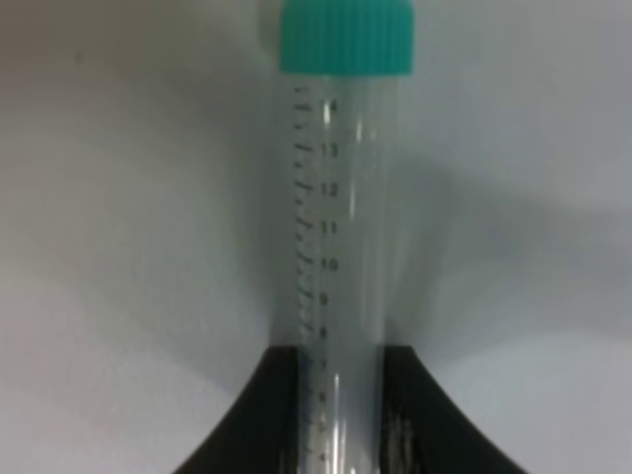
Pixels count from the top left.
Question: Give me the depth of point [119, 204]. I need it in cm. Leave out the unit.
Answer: 12.9

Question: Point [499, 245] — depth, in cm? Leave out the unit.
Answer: 13.0

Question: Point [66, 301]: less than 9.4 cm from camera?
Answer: no

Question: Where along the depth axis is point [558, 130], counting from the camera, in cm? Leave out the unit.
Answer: 12.3

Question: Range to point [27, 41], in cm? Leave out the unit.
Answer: 12.1

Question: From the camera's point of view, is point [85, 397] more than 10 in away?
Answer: no

